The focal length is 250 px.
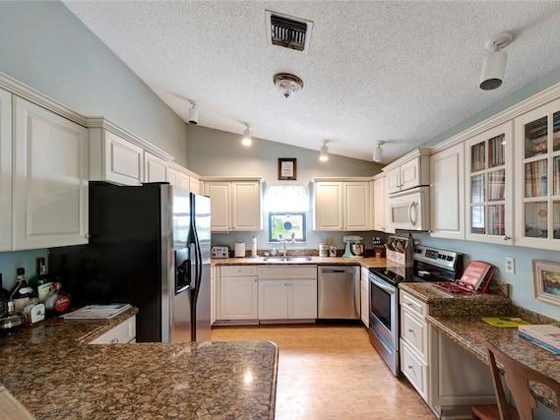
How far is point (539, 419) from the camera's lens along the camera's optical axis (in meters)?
1.57

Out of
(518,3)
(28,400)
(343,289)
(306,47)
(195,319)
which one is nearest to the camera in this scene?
(28,400)

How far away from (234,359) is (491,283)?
6.61 feet

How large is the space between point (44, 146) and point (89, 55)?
120 cm

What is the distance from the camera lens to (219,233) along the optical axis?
4.13 metres

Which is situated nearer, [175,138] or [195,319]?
[195,319]

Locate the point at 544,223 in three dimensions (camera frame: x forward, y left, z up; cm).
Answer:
(127, -140, -7)

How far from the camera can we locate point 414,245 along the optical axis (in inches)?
119

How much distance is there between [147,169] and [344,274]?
106 inches

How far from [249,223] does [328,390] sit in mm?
2335

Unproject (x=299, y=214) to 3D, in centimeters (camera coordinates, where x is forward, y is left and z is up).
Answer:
(425, -34, -8)

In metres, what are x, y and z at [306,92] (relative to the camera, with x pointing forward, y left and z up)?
(2.30, -0.25, 1.07)

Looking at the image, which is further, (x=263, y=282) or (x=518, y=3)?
(x=263, y=282)

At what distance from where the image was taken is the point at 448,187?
6.80ft

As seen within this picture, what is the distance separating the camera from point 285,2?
4.60 feet

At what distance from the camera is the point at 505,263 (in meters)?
1.80

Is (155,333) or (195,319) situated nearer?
(155,333)

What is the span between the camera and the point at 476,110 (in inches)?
81.4

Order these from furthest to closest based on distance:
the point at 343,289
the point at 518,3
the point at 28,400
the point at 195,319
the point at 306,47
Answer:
the point at 343,289 → the point at 195,319 → the point at 306,47 → the point at 518,3 → the point at 28,400

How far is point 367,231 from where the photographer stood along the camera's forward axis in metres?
4.06

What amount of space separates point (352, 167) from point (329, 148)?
1.94ft

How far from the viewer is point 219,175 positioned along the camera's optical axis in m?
4.19

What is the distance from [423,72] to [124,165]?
7.35ft
